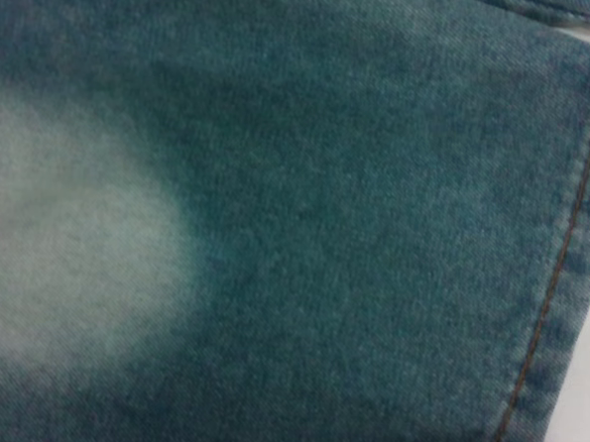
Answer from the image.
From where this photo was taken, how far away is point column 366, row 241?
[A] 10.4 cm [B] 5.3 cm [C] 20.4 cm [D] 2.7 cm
[C]
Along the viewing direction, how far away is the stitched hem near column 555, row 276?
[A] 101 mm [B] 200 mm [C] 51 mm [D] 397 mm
[B]
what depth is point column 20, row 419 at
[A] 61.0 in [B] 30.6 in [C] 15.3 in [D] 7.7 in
[D]
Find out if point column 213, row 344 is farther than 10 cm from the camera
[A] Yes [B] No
[A]
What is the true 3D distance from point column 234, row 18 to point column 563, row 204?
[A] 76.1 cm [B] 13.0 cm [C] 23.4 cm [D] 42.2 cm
[B]
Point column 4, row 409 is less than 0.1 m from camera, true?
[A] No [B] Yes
[A]
